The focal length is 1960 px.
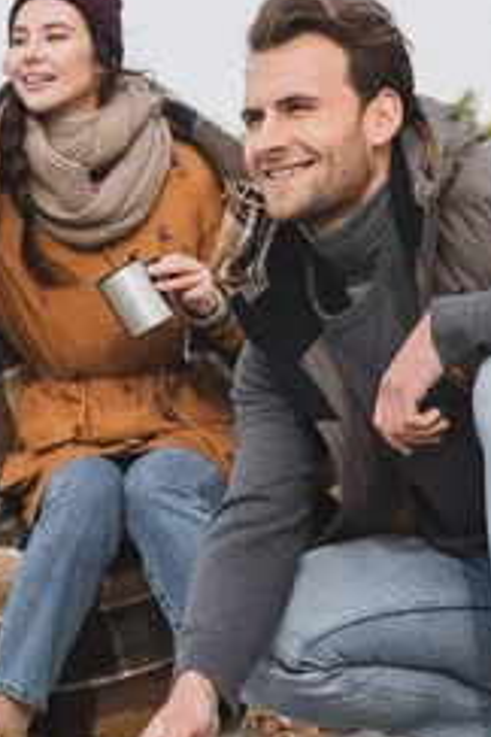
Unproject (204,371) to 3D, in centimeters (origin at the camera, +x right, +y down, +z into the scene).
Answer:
(-9, 1, 440)

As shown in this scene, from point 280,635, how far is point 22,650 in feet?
3.00

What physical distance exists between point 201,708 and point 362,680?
17.9 inches

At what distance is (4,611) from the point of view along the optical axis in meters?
4.21

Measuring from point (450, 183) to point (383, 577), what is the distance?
0.67 meters

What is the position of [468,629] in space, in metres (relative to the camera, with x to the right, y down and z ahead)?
(0.37, 0.44, 3.29)

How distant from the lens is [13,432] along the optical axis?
4627mm

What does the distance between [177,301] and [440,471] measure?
1098 mm

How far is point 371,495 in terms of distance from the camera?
10.9 ft

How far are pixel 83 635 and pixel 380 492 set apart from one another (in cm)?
125

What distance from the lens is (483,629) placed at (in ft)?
10.8

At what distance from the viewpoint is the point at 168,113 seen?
4593 mm

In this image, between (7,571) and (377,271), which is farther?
(7,571)

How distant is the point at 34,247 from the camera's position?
4.38 meters

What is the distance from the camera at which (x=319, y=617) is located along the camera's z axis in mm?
3232

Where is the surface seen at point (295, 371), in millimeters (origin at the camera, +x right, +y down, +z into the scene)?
(84, 5, 3298)

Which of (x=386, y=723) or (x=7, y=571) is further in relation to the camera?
(x=7, y=571)

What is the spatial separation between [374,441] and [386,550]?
0.20 metres

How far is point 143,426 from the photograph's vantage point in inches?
168

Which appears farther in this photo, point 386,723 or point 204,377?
point 204,377

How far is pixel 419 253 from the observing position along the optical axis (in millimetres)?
3105
